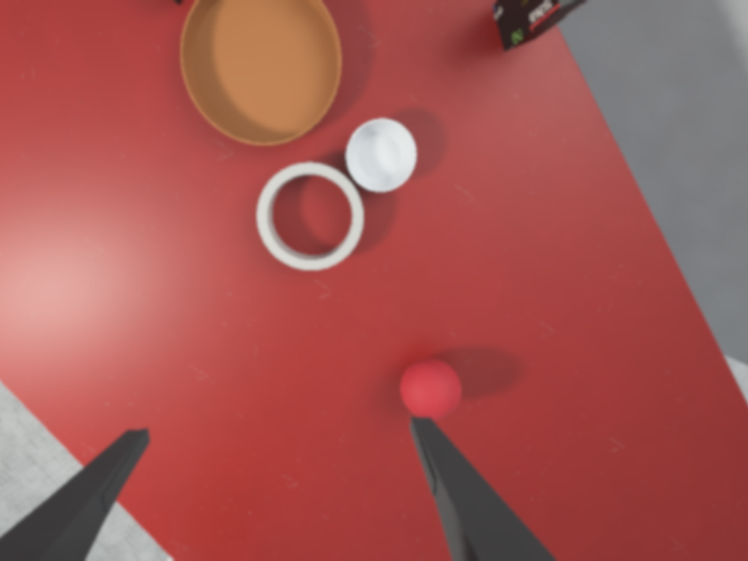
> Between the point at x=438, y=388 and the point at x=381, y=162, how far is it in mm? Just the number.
209
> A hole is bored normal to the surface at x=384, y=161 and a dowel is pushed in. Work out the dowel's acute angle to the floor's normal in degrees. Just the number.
0
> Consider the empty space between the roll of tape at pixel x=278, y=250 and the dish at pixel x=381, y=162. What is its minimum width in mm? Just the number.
5
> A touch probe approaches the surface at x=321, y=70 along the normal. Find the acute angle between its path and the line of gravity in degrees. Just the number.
0
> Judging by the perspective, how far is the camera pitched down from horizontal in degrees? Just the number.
75
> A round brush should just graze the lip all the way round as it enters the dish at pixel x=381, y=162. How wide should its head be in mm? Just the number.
56
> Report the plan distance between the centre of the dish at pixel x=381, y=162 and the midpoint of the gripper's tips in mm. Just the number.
98
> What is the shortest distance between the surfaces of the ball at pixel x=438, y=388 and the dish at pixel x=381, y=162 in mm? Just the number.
163
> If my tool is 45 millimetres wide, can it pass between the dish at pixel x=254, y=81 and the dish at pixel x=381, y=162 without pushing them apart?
No
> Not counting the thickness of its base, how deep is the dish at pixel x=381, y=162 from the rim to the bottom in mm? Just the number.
19
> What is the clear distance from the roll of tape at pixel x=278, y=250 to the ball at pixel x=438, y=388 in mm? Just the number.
123
